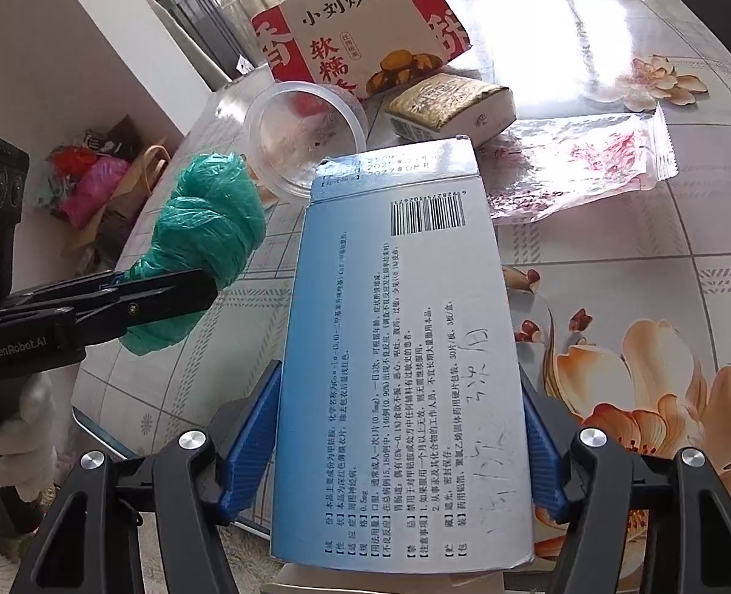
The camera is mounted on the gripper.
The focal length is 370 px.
Q: What's the distance to the flat blue-and-white medicine box at <400, 334> from the camera position? Roughly is fine.
A: 11 cm
Q: Tell me the distance from the viewpoint to point <247, 49>. Roughly is fine.
A: 156 cm
Q: Please tell me the depth of point <380, 8> as seen from the camera. Roughly is fine.
A: 26 cm
Q: Tell me the distance from the viewpoint to point <511, 34>. Roughly is fine.
A: 27 cm
Q: Guess how far point <365, 159> is from the lens. Roughly is fine.
A: 15 cm
Q: What's the camera's distance to point <603, 418>? Roughly is fine.
A: 11 cm
Q: Is point <405, 68> nearer than 20 cm to the camera or not? Reply YES or NO.
A: NO
